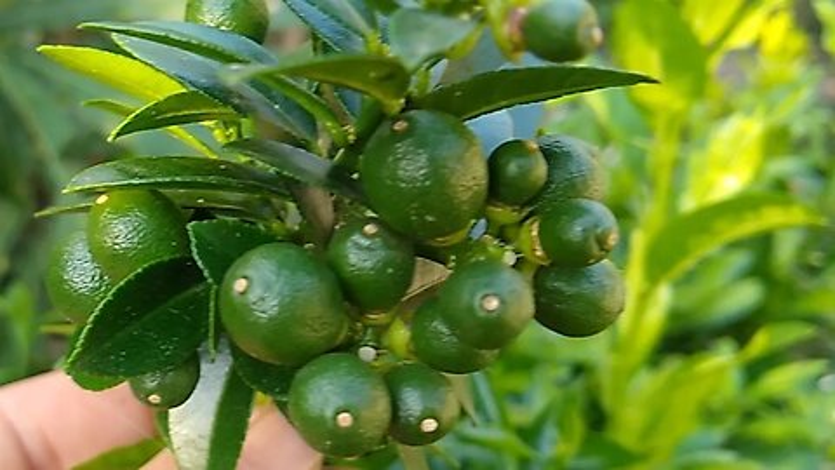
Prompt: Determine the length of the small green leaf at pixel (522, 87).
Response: 3.6 centimeters

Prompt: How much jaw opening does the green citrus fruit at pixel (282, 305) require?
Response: 2.0 centimeters

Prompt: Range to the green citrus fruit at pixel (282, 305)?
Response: 27.4 centimeters

